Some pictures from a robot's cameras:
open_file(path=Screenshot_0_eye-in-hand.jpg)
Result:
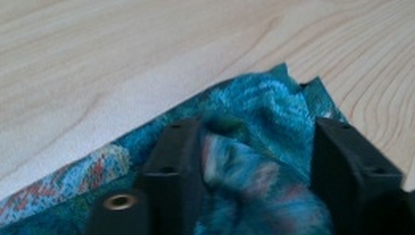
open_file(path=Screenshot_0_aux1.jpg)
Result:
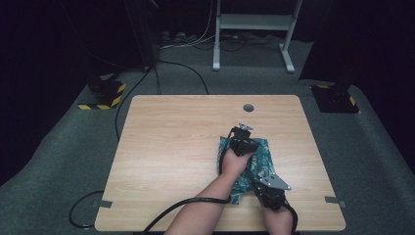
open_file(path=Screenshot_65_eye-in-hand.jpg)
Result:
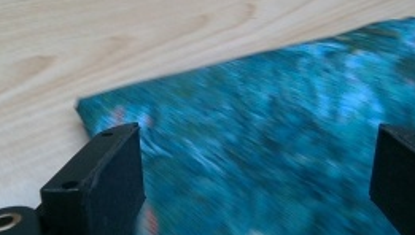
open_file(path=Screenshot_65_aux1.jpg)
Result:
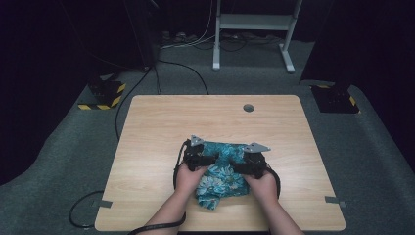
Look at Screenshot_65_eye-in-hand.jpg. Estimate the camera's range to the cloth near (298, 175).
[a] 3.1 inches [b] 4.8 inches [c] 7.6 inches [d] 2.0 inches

[b]

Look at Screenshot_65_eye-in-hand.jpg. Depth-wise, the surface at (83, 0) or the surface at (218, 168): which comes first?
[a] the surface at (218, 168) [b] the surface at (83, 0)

[a]

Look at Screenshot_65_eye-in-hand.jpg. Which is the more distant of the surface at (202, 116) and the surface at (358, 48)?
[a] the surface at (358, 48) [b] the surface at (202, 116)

[a]

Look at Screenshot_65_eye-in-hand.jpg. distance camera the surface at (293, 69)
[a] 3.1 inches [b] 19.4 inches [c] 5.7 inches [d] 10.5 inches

[c]

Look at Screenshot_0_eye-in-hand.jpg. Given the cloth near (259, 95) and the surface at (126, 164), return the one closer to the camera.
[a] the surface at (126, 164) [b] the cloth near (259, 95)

[a]

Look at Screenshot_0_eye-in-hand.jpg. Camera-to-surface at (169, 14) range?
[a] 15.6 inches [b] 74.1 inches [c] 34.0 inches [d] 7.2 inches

[d]

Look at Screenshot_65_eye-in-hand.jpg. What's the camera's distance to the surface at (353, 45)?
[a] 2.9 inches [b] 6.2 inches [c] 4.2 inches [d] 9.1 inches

[b]

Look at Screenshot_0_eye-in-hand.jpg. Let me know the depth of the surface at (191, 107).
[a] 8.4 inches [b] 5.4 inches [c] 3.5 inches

[b]

